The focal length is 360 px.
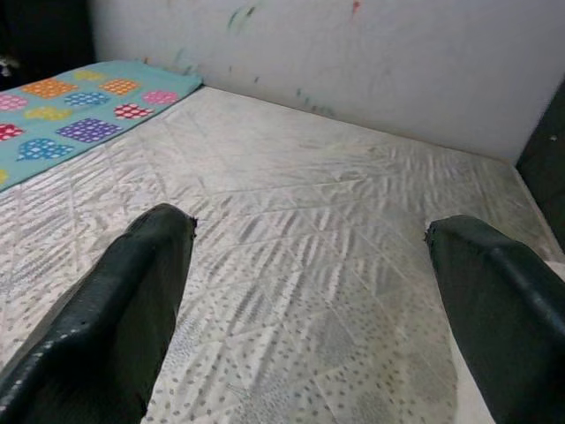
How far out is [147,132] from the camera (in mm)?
1073

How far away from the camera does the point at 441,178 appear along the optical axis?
1099 mm

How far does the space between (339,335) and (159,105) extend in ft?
3.276

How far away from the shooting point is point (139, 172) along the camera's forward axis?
2.924 feet

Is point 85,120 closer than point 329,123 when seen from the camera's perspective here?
Yes

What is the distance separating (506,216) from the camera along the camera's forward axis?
0.970 meters

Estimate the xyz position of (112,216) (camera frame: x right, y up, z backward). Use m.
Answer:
(-0.346, -0.018, -0.743)

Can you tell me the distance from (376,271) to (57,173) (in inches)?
29.50

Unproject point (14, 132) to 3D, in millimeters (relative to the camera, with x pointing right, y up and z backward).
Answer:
(-708, 202, -964)

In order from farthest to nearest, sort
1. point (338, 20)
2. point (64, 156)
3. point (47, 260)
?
point (338, 20) > point (64, 156) > point (47, 260)

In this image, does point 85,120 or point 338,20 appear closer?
point 85,120

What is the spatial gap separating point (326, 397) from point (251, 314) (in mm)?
168

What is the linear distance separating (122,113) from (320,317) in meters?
0.922

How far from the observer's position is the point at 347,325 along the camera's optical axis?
1.993ft

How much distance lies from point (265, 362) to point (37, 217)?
1.748ft

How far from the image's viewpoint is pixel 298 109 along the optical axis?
1442 mm

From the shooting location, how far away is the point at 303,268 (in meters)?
0.701

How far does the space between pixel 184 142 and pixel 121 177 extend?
24.2cm

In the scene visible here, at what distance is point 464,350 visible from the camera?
3.37 inches

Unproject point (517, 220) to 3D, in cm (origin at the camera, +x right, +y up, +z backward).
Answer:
(62.9, -3.3, -96.0)

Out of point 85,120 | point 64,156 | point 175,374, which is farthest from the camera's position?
point 85,120

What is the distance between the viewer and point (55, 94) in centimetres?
119.3

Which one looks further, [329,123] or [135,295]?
[329,123]
